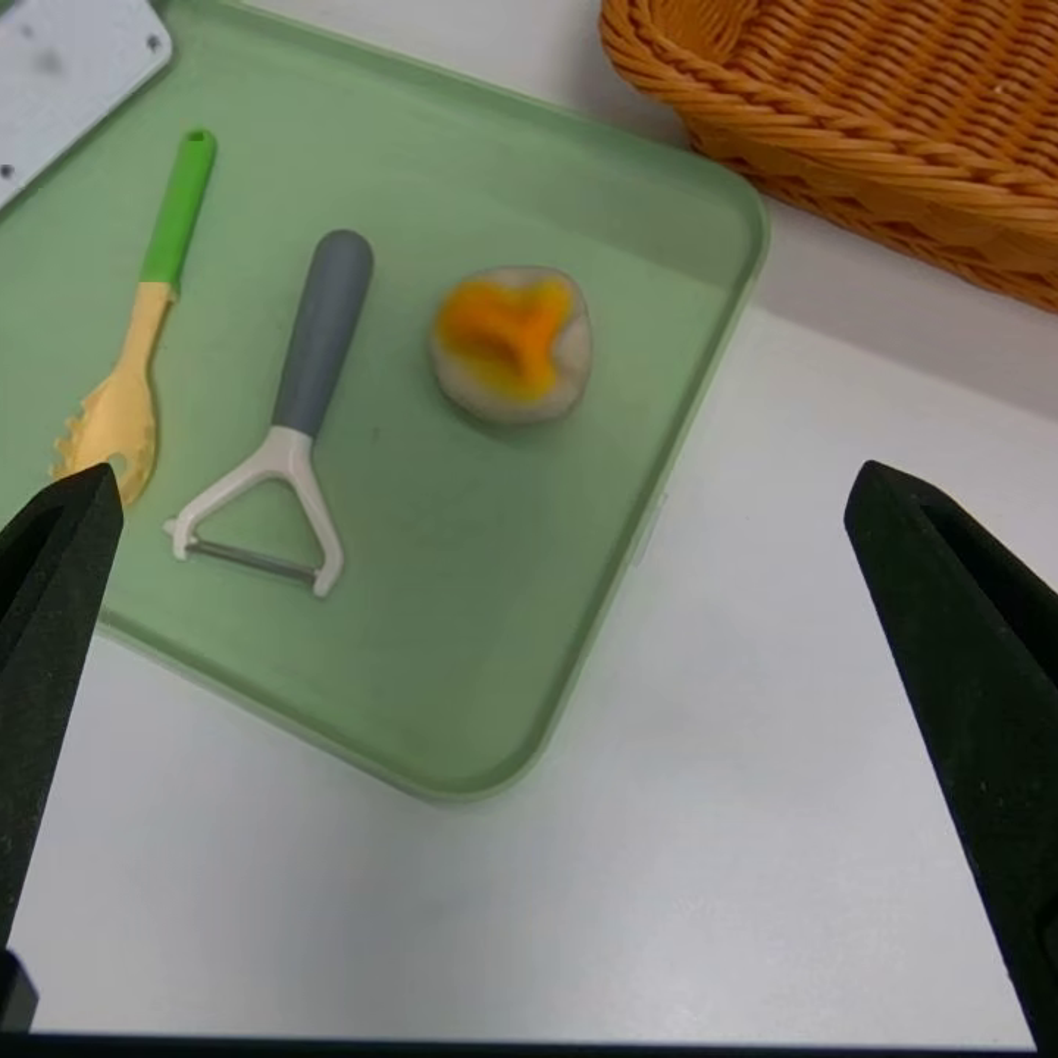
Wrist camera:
The food at [512, 335] is roughly 6 centimetres across.
